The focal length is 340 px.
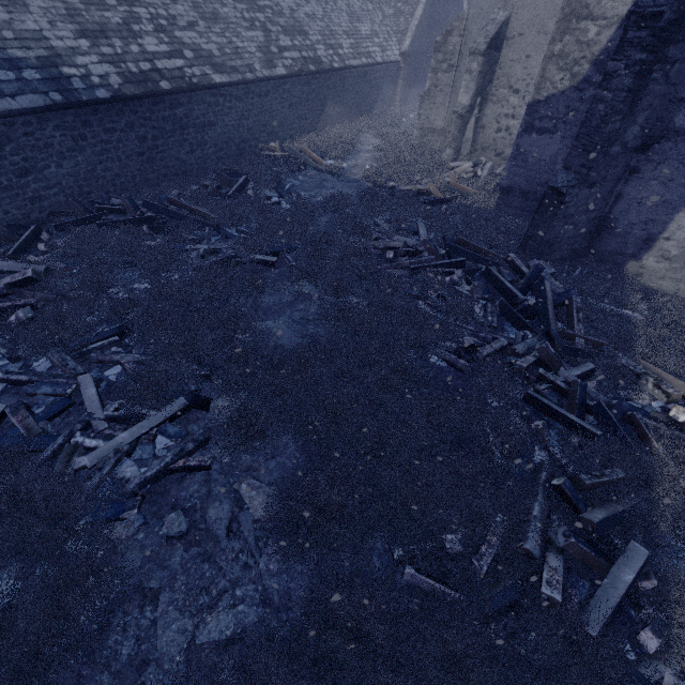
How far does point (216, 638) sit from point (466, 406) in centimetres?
430

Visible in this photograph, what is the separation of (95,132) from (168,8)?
5824 millimetres

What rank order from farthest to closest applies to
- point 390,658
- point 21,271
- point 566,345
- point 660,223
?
point 660,223 → point 21,271 → point 566,345 → point 390,658

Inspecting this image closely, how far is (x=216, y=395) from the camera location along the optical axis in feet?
18.6

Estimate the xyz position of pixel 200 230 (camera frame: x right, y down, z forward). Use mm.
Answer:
(-4040, -3187, 9758)

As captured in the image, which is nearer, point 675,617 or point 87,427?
point 675,617

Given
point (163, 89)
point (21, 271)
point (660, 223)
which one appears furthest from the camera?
point (163, 89)

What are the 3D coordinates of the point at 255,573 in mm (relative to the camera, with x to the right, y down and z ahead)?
(-1000, 2645, 3928)

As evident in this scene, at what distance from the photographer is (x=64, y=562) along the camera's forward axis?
3688mm

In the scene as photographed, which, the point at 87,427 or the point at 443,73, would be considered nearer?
the point at 87,427

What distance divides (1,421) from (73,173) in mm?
7590

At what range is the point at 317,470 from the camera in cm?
443

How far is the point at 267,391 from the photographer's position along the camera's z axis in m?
5.47

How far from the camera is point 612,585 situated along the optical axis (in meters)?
3.69

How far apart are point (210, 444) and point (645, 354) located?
793cm

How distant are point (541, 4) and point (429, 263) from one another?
1067cm

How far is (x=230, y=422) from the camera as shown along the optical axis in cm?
510

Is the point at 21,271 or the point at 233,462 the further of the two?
the point at 21,271

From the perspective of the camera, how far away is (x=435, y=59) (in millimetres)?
15047

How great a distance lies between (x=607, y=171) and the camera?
743 cm

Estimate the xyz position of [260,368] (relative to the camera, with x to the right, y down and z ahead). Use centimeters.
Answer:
(-138, 44, 579)

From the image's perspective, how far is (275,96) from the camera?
47.6ft

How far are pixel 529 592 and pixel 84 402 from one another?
6.49 m
